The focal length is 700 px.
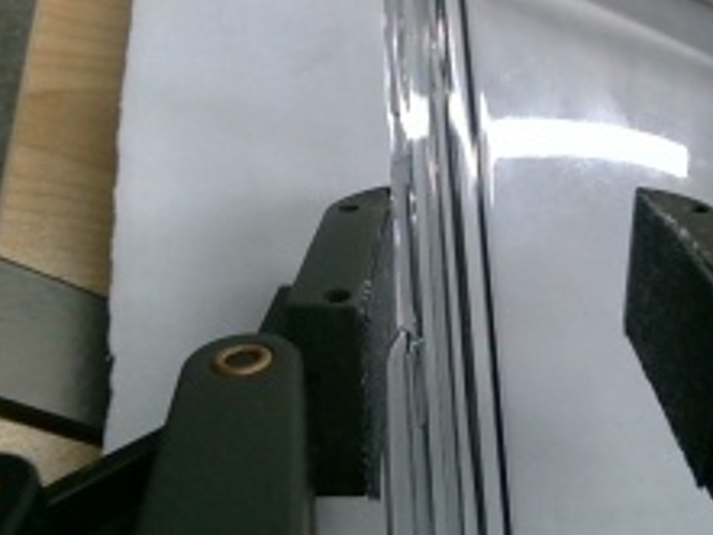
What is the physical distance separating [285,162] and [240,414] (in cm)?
6.4

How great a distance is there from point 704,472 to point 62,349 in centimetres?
9.1

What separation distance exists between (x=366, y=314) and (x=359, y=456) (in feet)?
0.052

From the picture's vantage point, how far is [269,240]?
0.372 feet

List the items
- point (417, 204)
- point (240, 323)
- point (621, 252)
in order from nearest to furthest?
point (240, 323), point (417, 204), point (621, 252)

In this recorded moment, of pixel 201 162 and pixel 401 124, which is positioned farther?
pixel 401 124

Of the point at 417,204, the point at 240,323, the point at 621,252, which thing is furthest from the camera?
the point at 621,252

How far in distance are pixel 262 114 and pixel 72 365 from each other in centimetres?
5.0

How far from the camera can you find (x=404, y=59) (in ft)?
0.488

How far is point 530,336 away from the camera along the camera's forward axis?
0.141 meters

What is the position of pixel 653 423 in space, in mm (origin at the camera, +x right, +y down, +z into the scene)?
(67, 35, 152)

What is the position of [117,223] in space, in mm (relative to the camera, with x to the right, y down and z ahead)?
(-34, -7, 107)

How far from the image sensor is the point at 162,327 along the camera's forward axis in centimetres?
10.0

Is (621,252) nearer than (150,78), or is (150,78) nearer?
(150,78)

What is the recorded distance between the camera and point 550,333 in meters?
0.145

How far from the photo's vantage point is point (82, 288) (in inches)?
4.60

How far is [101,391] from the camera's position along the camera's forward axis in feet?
0.364

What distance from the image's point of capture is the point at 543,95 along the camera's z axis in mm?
174

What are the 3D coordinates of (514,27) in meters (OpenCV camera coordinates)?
(0.042, -0.063, 0.179)

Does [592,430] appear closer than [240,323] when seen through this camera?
No

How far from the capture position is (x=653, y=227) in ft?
0.302
